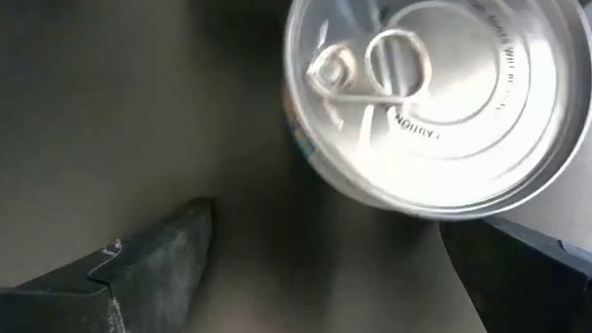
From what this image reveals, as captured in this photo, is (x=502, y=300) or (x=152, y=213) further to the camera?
(x=152, y=213)

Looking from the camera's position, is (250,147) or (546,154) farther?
(250,147)

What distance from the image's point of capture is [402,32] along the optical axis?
0.081 m

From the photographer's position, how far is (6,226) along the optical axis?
0.360ft

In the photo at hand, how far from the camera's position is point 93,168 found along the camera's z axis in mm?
114

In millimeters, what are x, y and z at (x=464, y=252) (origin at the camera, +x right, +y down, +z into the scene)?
(47, 24, 93)

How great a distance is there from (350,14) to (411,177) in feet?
0.137

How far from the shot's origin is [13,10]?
118 mm

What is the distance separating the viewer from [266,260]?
0.115 metres

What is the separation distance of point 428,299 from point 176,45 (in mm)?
128

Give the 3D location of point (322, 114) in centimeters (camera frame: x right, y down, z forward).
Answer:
(0.6, -1.2, 7.7)

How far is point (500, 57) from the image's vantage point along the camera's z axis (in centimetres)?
8.3

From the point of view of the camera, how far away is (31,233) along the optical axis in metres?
0.110

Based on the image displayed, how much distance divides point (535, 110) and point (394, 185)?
4.2 centimetres

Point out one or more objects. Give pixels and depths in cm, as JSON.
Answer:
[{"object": "tin", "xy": [439, 89], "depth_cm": 8.2}]

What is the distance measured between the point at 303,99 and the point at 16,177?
10.3cm

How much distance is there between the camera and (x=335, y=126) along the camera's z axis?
78 mm
